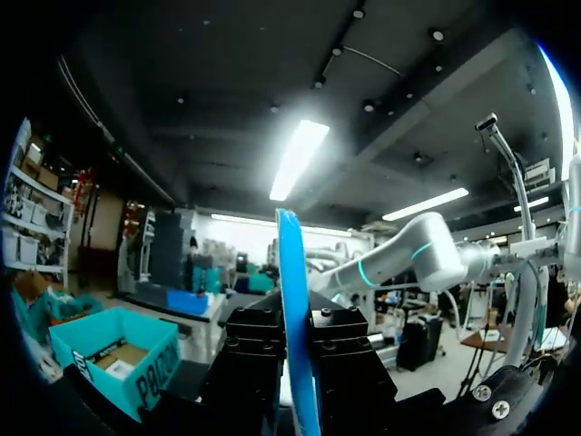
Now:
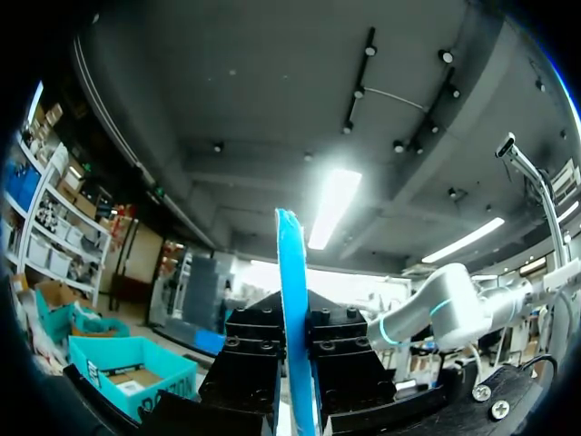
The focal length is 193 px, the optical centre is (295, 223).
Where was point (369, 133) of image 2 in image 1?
[340, 89]
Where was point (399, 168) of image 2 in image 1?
[367, 126]
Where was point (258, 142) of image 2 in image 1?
[224, 92]
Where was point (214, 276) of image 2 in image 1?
[179, 232]
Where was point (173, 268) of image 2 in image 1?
[136, 230]
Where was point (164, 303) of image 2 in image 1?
[130, 269]
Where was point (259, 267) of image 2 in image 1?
[219, 221]
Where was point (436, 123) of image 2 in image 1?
[411, 91]
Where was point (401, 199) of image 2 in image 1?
[365, 156]
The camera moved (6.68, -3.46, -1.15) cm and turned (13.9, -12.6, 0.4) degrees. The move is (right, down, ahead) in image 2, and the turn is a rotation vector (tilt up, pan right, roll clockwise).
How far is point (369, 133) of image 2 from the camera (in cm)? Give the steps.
Same point in image 1: (340, 89)
Lens distortion: too large to triangulate
Depth by eye ≈ 205.0 cm
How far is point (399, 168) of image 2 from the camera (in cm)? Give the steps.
Same point in image 1: (367, 126)
Lens distortion: too large to triangulate
Depth by eye ≈ 237.2 cm
